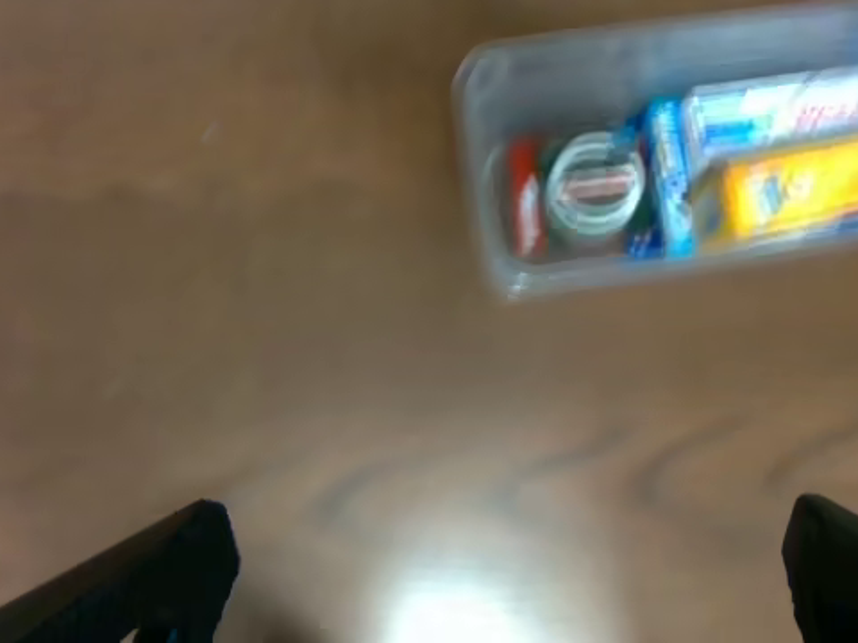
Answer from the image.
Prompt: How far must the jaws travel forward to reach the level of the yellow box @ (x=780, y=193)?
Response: 25.7 cm

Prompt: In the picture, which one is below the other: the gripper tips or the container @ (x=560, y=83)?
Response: the gripper tips

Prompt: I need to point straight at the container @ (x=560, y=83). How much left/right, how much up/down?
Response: 3.8 cm right and 4.9 cm up

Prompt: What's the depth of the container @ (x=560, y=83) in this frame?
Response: 34.5 cm

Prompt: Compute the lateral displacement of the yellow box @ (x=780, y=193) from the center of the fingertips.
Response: 16.2 cm right

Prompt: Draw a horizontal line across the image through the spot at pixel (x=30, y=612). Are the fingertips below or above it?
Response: above

